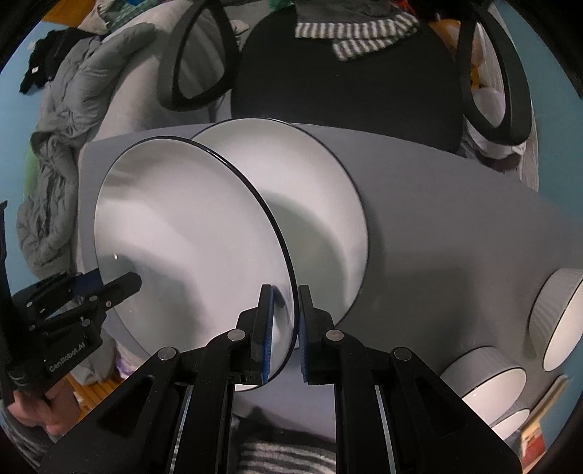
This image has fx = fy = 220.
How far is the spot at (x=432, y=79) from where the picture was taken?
10.5 inches
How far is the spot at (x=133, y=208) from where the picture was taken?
5.3 inches
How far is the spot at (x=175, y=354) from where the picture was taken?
2.5 inches
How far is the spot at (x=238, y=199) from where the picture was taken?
4.3 inches
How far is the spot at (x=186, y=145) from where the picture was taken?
3.9 inches
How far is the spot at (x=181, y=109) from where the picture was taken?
12.2 inches
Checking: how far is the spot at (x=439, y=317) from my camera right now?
5.9 inches
